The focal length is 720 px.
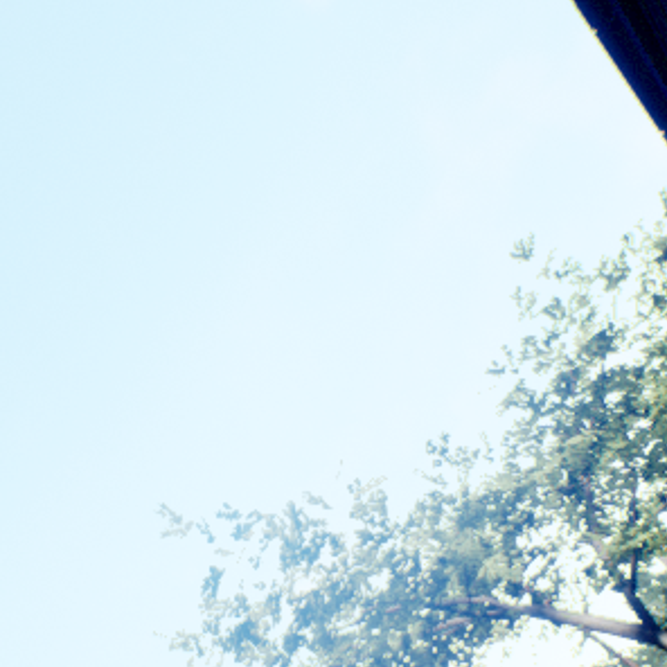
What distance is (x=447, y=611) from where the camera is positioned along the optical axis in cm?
1811

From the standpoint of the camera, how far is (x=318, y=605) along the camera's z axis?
15447 mm

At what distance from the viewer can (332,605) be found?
16350mm

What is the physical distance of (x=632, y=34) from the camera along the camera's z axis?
27.3 ft

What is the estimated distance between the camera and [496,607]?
18.6 metres

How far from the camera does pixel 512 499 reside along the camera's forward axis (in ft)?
62.1

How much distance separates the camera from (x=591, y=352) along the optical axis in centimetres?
2014

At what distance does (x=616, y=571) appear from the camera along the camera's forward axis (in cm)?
1619
